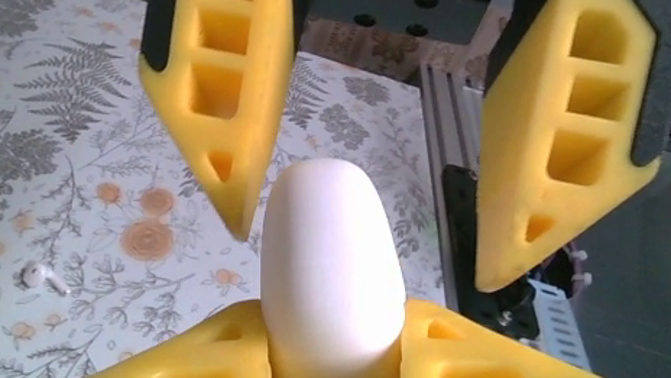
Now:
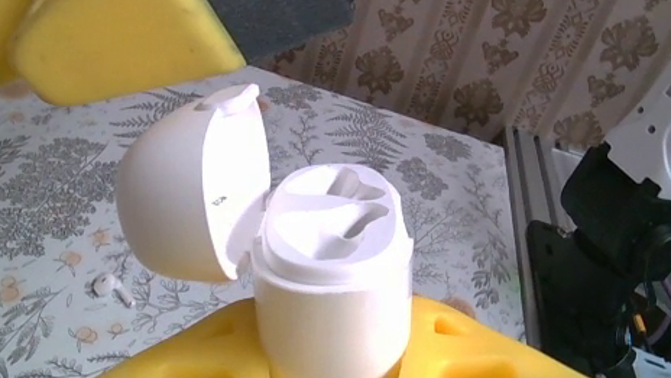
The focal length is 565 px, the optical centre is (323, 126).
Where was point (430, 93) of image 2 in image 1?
[348, 32]
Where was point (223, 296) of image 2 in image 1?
[161, 272]
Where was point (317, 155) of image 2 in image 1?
hidden
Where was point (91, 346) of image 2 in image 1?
[30, 342]
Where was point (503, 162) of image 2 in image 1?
[420, 104]
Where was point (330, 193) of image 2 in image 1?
moved
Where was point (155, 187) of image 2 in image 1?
moved
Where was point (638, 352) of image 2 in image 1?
[536, 285]
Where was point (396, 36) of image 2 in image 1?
out of view
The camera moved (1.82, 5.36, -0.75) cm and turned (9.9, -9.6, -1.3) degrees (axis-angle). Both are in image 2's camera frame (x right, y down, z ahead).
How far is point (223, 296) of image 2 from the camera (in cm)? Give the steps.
Match in image 1: (161, 272)
Lens distortion: small
Without the rotation = (161, 272) rotated by (-9.9, 9.6, 1.3) degrees = (249, 372)
Shift in y = 372 - 296 = 76 px
Pixels from centre = 372 - 126 = 246 px
Depth = (focal length * move down - pixels from centre * move ahead) / shift = (565 * 5.36 - 246 * (-0.75)) / 76 = (3028.4 - (-184.5)) / 76 = 3212.9 / 76 = 42.3 cm
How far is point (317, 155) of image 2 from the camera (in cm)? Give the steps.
Match in image 1: hidden, so can't triangulate
Depth by eye ≈ 60.4 cm
